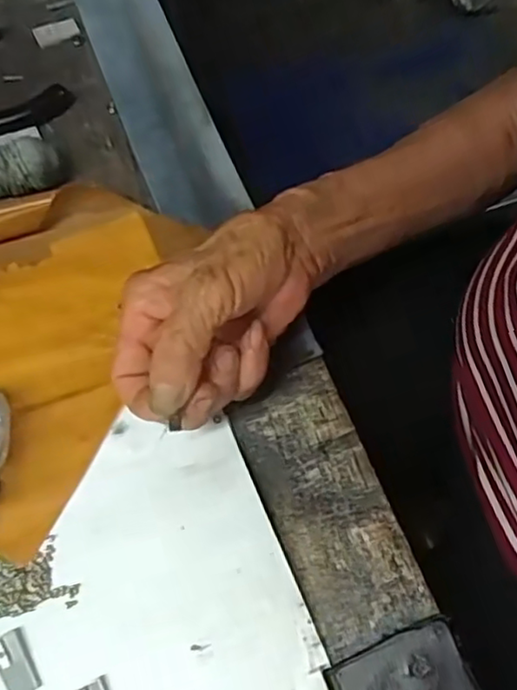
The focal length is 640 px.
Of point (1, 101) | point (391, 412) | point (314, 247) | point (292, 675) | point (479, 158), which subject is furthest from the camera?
point (391, 412)

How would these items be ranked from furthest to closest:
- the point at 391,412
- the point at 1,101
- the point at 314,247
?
the point at 391,412 → the point at 1,101 → the point at 314,247

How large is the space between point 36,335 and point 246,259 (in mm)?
143

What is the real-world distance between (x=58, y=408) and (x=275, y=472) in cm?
11.6

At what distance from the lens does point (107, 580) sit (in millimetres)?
298

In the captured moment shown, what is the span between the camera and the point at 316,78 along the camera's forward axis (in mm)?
1309

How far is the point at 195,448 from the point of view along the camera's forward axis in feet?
1.050

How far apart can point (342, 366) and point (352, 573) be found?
7.61 inches

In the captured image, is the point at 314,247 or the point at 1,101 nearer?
the point at 314,247

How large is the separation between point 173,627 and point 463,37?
4.597ft

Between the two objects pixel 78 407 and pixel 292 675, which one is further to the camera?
pixel 78 407

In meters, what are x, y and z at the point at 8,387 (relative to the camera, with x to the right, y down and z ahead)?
(-0.128, 0.024, 0.344)

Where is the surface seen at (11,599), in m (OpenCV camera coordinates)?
(-0.112, 0.118, 0.299)

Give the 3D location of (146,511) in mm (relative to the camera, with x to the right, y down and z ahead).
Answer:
(-52, 81, 309)

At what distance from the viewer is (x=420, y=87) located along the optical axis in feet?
4.352

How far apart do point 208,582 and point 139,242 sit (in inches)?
7.54

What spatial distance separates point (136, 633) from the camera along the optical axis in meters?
0.286

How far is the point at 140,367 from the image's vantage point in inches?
11.65

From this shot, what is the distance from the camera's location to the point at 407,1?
135.2 cm

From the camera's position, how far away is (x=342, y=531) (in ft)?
0.995

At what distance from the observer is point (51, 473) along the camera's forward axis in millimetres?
322

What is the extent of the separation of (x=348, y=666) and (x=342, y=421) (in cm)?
11.6

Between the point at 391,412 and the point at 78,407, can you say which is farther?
the point at 391,412
